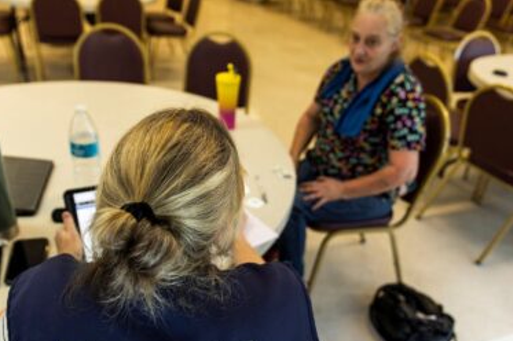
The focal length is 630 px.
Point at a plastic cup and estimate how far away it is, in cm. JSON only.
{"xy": [227, 95], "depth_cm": 200.2}
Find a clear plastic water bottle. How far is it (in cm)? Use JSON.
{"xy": [84, 149], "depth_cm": 167.6}
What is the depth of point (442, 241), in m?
2.766
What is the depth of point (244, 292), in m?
1.062
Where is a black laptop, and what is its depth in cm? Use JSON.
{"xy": [18, 186], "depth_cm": 160.9}
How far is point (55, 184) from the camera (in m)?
1.659
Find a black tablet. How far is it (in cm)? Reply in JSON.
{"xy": [83, 213], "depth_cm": 145.4}
